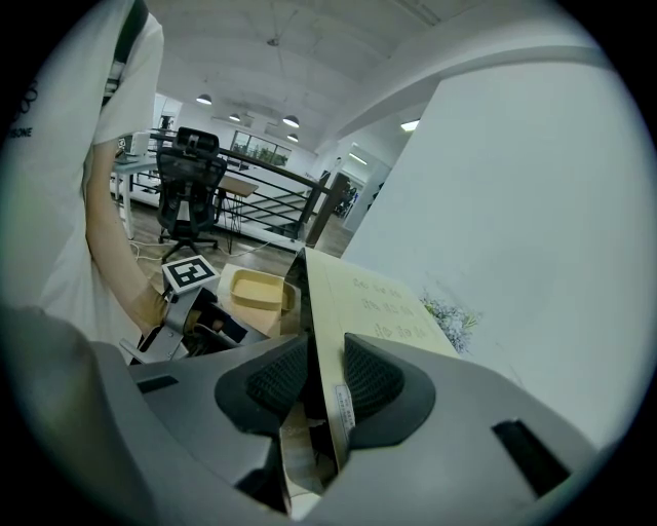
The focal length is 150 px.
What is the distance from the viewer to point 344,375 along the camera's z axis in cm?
9.5

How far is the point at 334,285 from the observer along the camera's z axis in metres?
0.156

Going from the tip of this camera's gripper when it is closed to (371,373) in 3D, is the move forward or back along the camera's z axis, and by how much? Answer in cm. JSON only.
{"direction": "back", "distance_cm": 3.2}

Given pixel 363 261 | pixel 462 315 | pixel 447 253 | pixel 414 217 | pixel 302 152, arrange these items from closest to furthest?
pixel 462 315, pixel 447 253, pixel 414 217, pixel 363 261, pixel 302 152

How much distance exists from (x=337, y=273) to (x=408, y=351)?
0.364 ft

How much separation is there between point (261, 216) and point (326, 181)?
1.120 m

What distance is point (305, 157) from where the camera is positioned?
4.173 m

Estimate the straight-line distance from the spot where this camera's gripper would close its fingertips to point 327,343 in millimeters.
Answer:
13

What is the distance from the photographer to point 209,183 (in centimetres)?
87.8

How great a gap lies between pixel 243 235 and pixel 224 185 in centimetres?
84.7

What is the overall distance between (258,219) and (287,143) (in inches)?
134.40

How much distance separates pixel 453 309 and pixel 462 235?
26.6 centimetres

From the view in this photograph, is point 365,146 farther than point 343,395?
Yes

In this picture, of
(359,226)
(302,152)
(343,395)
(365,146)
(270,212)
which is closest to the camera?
(343,395)

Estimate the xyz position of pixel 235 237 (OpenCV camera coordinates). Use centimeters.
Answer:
(-124.4, -28.7, 188.7)

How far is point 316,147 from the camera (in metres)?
4.022

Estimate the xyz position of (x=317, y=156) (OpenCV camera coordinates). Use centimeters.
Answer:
(-32.9, -308.3, 416.8)

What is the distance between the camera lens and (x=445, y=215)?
0.458 meters

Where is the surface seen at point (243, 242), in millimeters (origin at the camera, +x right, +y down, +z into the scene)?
(-1112, -214, 1884)

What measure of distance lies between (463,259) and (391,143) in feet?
14.303

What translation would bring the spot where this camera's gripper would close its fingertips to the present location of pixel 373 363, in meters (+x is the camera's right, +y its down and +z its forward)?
(0.032, 0.005, -0.031)

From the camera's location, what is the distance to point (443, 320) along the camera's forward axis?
246mm

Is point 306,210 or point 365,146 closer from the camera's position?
point 306,210

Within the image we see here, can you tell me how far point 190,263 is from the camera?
16.7cm

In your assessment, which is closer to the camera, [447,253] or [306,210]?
[447,253]

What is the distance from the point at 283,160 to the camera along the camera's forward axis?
4.213 metres

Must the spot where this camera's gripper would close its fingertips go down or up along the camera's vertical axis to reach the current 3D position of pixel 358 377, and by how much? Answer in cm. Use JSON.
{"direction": "down", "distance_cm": 2.1}
